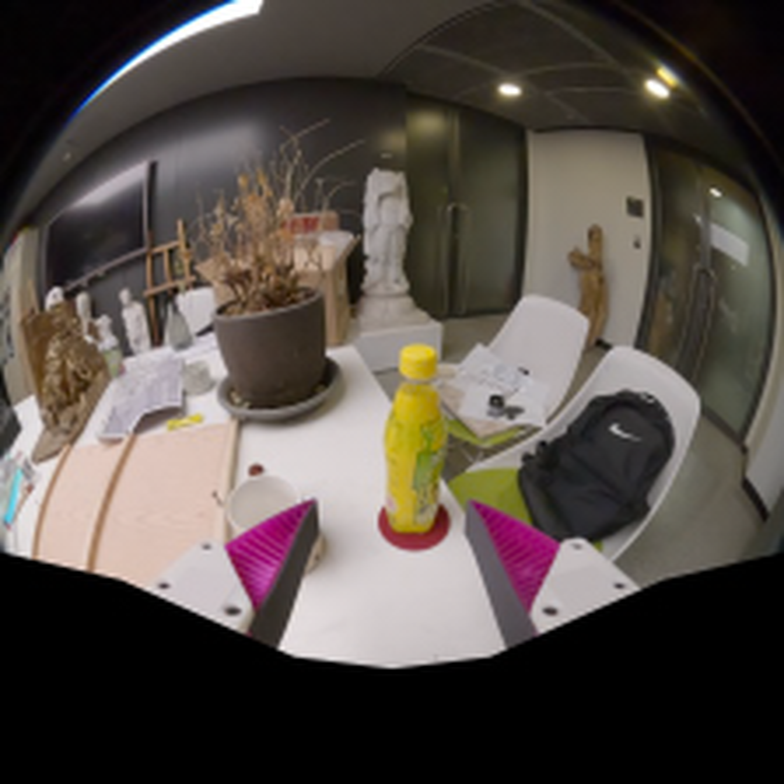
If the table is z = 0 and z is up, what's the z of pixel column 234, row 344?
0.155 meters
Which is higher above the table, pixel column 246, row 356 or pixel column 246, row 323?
Pixel column 246, row 323
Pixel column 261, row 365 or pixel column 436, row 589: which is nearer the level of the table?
Pixel column 436, row 589
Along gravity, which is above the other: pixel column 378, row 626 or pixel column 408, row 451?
Pixel column 408, row 451
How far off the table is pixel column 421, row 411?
0.182 meters
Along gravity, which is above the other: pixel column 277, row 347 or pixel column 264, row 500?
Pixel column 277, row 347
